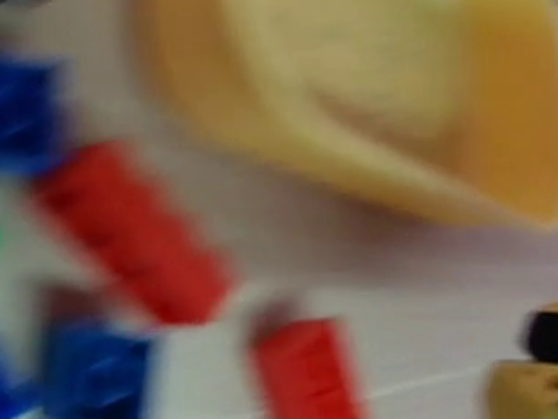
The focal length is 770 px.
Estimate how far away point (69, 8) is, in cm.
24.7
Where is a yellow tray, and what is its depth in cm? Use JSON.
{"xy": [349, 11], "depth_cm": 33.8}
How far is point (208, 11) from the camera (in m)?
0.22
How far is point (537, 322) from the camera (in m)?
0.23
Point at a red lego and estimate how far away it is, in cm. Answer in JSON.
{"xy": [114, 212], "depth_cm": 21.6}
